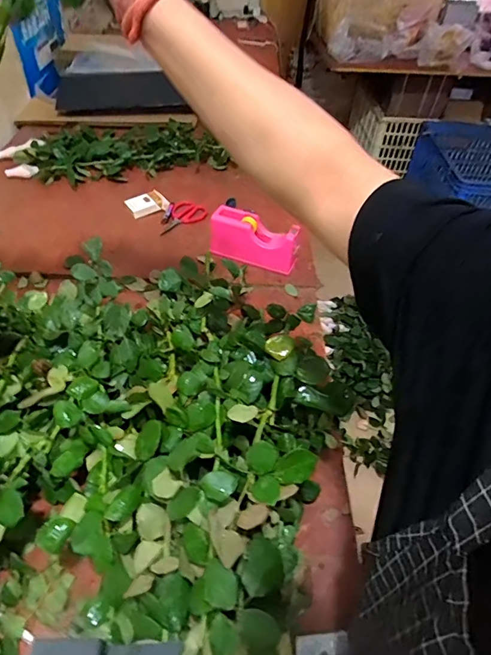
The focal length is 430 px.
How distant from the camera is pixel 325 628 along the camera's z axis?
0.524 meters

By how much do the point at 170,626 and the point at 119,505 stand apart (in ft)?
0.408

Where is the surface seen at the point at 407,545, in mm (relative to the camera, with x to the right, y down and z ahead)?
(112, 151, 298)

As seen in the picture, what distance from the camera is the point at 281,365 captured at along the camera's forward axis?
602 mm

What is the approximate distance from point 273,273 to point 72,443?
0.587m

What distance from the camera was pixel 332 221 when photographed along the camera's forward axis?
0.379m

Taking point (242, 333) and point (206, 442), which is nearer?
point (206, 442)

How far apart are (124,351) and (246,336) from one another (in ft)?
0.596

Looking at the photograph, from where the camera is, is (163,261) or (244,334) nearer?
(244,334)

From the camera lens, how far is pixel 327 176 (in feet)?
1.169

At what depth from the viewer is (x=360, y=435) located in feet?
5.787

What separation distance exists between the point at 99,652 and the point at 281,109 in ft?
1.564

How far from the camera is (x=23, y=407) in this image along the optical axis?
61.5 centimetres

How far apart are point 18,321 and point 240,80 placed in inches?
20.64

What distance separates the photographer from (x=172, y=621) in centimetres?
40.8

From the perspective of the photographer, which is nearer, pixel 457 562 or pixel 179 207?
pixel 457 562

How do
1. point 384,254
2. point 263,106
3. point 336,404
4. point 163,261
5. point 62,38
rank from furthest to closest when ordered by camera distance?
point 62,38
point 163,261
point 336,404
point 263,106
point 384,254

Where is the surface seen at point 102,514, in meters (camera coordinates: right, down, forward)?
(-0.160, 0.208, 0.479)

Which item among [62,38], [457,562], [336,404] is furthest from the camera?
[62,38]

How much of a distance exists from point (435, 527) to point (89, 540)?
370 mm

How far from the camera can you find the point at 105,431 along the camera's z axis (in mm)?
542

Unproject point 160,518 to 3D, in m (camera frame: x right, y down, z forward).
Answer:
(-0.094, 0.212, 0.476)

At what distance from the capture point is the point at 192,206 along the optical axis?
1.178 meters
